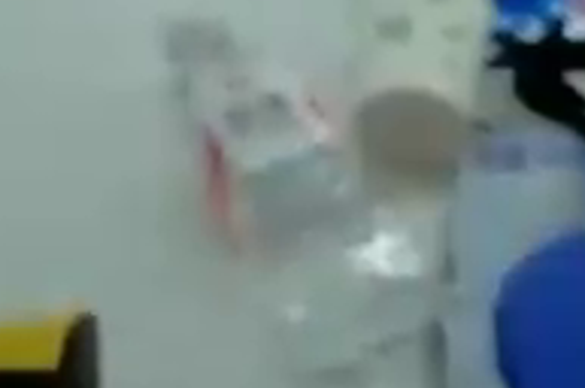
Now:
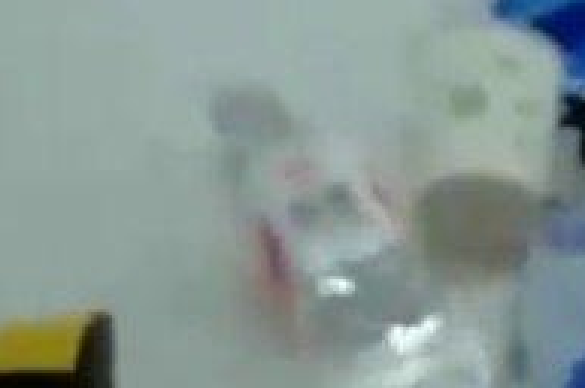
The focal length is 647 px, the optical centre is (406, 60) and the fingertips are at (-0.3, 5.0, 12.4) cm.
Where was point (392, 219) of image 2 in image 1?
[326, 128]
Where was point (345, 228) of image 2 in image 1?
[279, 131]
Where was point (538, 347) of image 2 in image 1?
[467, 255]
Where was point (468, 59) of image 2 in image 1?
out of view
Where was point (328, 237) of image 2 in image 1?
[264, 141]
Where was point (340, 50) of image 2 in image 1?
out of view
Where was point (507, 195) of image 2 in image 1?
[433, 109]
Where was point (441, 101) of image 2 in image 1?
[371, 28]
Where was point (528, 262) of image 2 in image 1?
[458, 178]
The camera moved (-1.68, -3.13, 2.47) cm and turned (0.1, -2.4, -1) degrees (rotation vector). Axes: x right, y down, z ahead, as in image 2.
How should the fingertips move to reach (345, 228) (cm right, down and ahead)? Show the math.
Match in image 1: (279, 131)
Lens distortion: small
Corrected for the turn = (279, 131) rotated by (-0.1, 2.4, 1) degrees = (306, 130)
Shift in y = 130 − 228 = -98 px
Pixels from centre = 130 − 60 = 70 px
Depth = (focal length × move down − pixels from centre × move ahead) / shift = (647 × (-3.13) − 70 × 2.47) / (-98) = (-2025.11 − 172.9) / (-98) = -2198.01 / (-98) = 22.4 cm
Right of the camera ≈ -2.2 cm
Down from the camera ≈ 6.0 cm
From the fingertips = (right, down, depth) − fingertips = (-2.2, 6.0, 22.4) − (-0.3, 5.0, 12.4) = (-1.9, 1.0, 10.0) cm
Is that point where the fingertips would close? no
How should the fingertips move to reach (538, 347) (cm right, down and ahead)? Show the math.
Match in image 1: (467, 255)
Lens distortion: too large to triangulate
Depth by eye ≈ 23.4 cm
Right of the camera ≈ 5.2 cm
Down from the camera ≈ 11.3 cm
From the fingertips = (right, down, depth) − fingertips = (5.2, 11.3, 23.4) − (-0.3, 5.0, 12.4) = (5.5, 6.3, 11.0) cm
Is that point where the fingertips would close? no
